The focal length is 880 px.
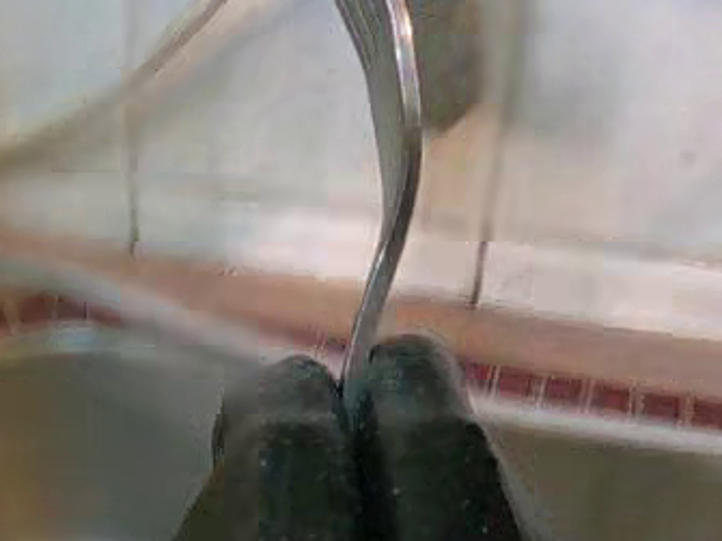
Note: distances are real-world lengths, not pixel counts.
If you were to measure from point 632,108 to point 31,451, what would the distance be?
0.316m

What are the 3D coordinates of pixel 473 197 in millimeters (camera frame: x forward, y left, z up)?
(427, -52, 34)

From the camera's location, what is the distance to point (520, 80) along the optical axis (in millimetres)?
406

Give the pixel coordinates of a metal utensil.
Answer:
(378,85)

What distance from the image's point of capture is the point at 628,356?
399mm

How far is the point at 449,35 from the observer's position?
0.338m

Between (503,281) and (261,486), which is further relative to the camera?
(503,281)

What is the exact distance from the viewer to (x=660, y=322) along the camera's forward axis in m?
0.425

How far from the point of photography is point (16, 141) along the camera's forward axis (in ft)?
1.526

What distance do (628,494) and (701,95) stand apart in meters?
0.173

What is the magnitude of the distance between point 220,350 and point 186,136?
12.7 cm

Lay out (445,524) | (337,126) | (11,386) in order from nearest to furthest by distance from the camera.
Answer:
(445,524)
(11,386)
(337,126)

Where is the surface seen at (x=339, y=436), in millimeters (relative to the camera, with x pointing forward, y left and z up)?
(77, 2, -15)

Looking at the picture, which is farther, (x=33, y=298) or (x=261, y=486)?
(x=33, y=298)

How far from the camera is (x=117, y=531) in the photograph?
1.368 ft

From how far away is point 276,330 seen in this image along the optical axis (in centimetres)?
39.6

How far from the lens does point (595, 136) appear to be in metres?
0.408

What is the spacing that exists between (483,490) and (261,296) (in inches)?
14.41
